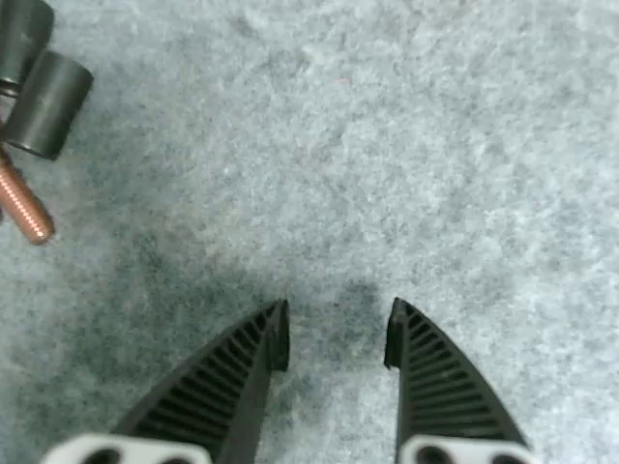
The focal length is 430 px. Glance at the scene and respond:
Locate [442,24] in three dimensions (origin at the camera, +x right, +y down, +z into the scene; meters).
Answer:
(0.040, -0.069, 0.145)

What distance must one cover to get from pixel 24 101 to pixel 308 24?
9.6 centimetres

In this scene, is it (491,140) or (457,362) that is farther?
(491,140)

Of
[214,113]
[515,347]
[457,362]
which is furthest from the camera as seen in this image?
[214,113]

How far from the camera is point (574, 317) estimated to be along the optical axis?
12.6 centimetres

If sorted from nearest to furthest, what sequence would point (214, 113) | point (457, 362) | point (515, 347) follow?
point (457, 362)
point (515, 347)
point (214, 113)

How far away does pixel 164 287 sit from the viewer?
0.138 m

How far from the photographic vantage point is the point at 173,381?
9.0 centimetres

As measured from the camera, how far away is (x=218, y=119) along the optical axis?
14.6cm

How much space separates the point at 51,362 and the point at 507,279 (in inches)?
5.60

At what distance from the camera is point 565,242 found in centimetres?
12.9

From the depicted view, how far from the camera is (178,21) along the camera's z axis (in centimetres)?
15.3

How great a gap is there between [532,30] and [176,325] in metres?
0.148

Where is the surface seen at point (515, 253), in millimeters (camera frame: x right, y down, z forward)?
(58, 6, 130)

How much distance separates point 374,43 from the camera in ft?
0.478

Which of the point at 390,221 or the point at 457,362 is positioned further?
the point at 390,221

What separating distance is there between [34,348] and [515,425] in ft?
0.457

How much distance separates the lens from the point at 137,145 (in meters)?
0.147

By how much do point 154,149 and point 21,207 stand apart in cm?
4.5

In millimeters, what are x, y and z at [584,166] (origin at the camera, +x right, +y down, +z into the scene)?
(80, -20, 133)

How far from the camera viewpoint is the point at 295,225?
5.41 inches

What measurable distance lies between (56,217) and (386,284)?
110 millimetres
